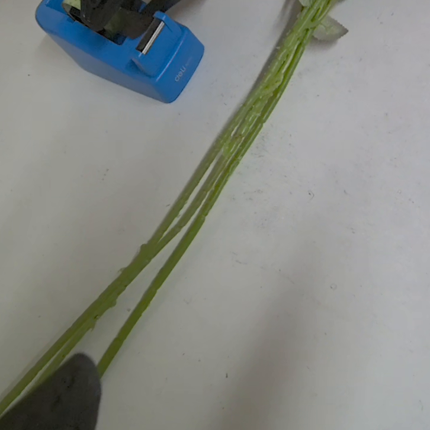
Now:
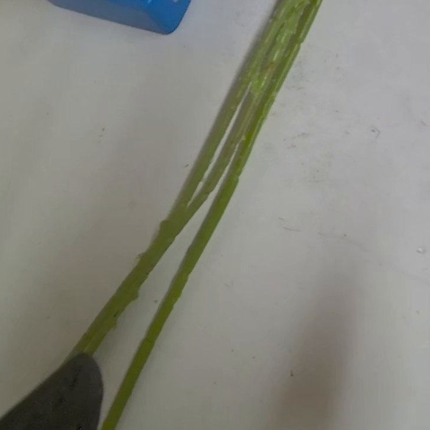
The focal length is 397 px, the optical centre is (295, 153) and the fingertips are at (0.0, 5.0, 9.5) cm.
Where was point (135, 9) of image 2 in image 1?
[146, 83]
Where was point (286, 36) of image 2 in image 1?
[253, 117]
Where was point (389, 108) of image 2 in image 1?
[322, 178]
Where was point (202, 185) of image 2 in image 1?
[177, 220]
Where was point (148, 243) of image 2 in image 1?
[129, 261]
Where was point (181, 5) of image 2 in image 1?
[181, 84]
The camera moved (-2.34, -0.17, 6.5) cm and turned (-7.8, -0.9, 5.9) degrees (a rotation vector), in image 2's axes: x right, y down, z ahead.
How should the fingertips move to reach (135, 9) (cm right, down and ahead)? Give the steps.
Same point in image 1: (146, 83)
Lens distortion: small, but non-square pixels can throw off triangulation
Estimated depth: about 21.2 cm
Right of the camera: about -8.5 cm
Down from the camera: about -7.2 cm
From the fingertips = (right, down, depth) - fingertips = (-8.5, -7.2, 21.2) - (0.0, 5.0, 9.5) = (-8.5, -12.2, 11.7) cm
Would the fingertips close on that exact spot? no
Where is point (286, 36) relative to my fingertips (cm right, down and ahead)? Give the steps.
Same point in image 1: (253, 117)
Lens distortion: small
Without the rotation = (253, 117) rotated by (7.8, 0.9, -5.9) degrees = (252, 66)
Parallax in x = 252 - 286 = -34 px
Pixels from centre = 252 - 295 = -43 px
Depth = (focal length * move right - pixels from centre * move ahead) / parallax = (397 * (-2.34) - (-43) * 6.5) / (-34) = (-928.98 - (-279.5)) / (-34) = -649.48 / (-34) = 19.1 cm
Right of the camera: about -0.4 cm
Down from the camera: about -5.3 cm
From the fingertips = (right, down, depth) - fingertips = (-0.4, -5.3, 19.1) - (0.0, 5.0, 9.5) = (-0.4, -10.3, 9.6) cm
Would the fingertips close on that exact spot? no
